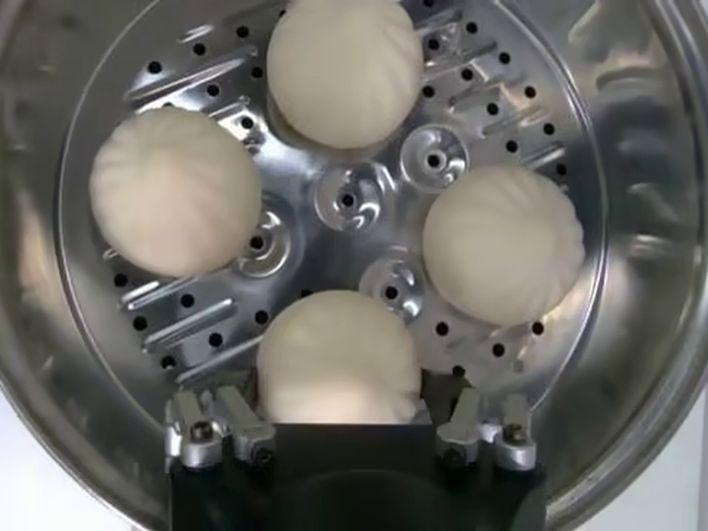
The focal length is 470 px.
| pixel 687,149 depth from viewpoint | 20 centimetres |
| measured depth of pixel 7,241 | 17 centimetres |
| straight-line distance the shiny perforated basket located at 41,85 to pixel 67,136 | 3 centimetres |
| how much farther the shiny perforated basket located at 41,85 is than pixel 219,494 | 7 centimetres |
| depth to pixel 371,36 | 21 centimetres |
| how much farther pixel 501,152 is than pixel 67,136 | 4 centimetres |
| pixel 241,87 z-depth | 24 centimetres |
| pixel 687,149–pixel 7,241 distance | 27 centimetres |
